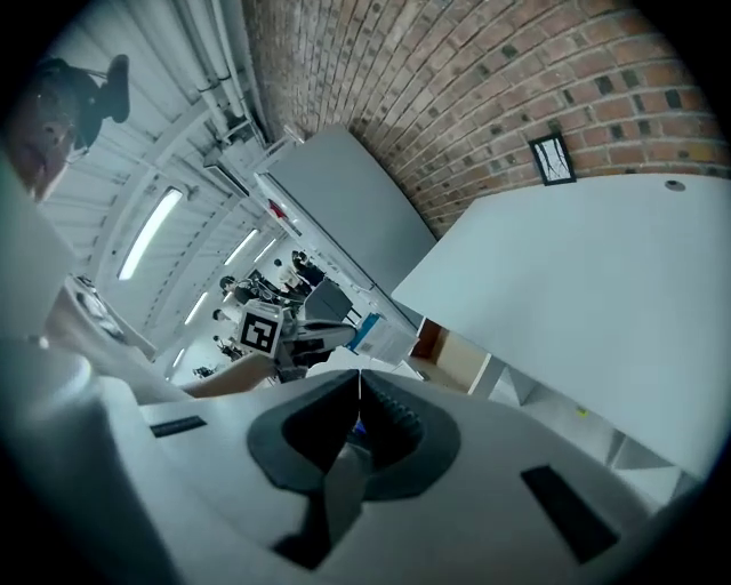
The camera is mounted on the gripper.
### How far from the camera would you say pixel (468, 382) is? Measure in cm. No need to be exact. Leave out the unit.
47

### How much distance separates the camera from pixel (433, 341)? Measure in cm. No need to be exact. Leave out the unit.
67

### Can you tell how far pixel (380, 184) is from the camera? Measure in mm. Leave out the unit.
884

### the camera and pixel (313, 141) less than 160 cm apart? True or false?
True

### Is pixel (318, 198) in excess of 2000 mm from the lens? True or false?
False

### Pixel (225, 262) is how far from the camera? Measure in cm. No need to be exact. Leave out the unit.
393

